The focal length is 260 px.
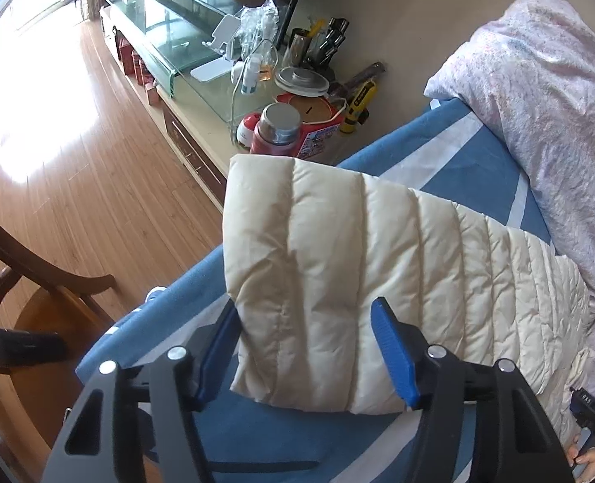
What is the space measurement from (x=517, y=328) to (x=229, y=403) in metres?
0.248

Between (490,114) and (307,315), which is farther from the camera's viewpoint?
(490,114)

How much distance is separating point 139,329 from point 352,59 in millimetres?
746

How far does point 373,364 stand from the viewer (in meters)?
0.122

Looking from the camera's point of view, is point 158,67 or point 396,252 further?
point 158,67

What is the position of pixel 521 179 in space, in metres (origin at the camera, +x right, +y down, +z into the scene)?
(0.360, -0.102, 0.286)

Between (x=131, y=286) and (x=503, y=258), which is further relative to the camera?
(x=131, y=286)

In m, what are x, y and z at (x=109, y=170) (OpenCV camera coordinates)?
(-0.799, -0.299, 0.839)

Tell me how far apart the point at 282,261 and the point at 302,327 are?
0.108 feet

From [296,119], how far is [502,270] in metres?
0.420

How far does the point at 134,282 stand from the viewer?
0.760 meters

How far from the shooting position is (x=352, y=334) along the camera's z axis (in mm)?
125

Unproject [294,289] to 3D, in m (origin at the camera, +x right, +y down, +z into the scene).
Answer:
(-0.002, 0.023, 0.120)

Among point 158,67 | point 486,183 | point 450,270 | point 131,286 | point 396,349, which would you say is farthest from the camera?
point 131,286

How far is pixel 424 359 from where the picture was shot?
2.75 inches

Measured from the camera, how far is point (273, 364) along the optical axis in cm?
10.9

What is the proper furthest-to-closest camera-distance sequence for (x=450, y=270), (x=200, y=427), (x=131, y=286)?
(x=131, y=286) → (x=450, y=270) → (x=200, y=427)

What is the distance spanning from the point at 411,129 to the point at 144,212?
0.930 meters

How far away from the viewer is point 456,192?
0.207 metres

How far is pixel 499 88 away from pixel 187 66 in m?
0.689

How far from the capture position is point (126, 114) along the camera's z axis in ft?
3.015

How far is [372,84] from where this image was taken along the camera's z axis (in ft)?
1.784

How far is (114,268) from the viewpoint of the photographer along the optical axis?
75.3 centimetres
